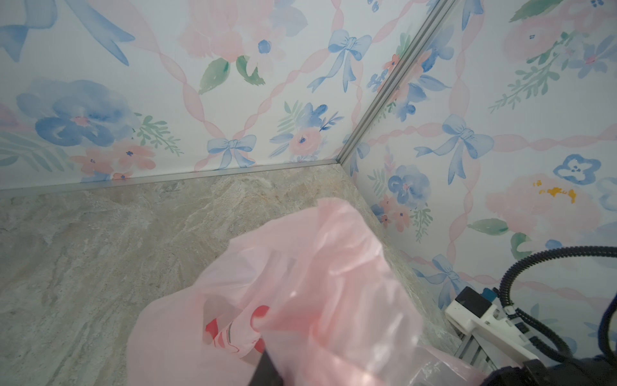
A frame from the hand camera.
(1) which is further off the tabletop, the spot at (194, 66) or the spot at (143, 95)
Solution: The spot at (194, 66)
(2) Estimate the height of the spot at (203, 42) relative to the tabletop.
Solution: 30.8cm
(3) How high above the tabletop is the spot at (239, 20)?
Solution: 35.8cm
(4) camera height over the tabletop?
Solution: 50.2cm
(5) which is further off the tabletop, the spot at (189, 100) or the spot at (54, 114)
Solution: The spot at (189, 100)
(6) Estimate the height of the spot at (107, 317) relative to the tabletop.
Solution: 0.0cm
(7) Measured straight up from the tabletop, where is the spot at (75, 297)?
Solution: 0.0cm
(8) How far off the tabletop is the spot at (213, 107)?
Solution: 18.1cm
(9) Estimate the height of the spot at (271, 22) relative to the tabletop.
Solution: 37.1cm
